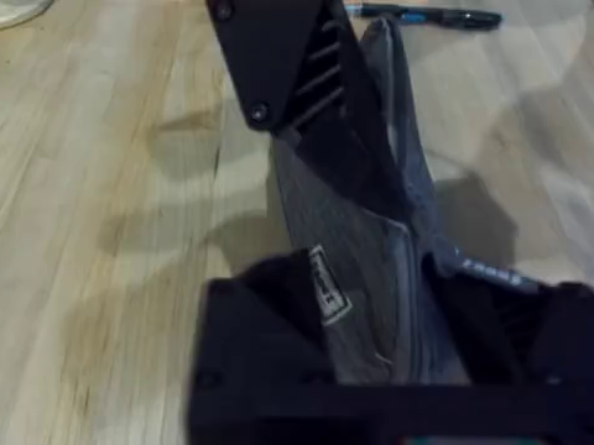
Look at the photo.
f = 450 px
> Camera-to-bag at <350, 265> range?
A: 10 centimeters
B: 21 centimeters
B
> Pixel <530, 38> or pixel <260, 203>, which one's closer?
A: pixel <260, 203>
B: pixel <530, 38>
A
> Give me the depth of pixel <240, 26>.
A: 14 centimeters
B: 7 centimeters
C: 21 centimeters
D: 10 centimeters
A
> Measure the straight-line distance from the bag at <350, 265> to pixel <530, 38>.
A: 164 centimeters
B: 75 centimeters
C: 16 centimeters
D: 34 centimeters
D
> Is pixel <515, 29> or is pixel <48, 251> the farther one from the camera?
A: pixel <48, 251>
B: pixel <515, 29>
B
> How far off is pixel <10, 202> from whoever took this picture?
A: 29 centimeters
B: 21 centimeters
A
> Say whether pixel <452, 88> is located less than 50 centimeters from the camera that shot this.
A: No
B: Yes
B
